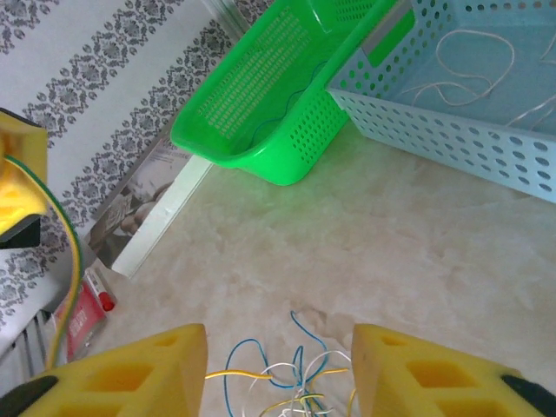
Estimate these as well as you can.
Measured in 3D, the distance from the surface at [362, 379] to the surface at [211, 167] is 0.533 m.
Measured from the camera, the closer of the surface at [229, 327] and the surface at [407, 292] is the surface at [407, 292].
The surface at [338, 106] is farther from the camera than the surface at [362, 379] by 0.299 m.
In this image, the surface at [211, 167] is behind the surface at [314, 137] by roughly 0.183 m.
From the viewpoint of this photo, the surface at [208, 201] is 0.534 m away.
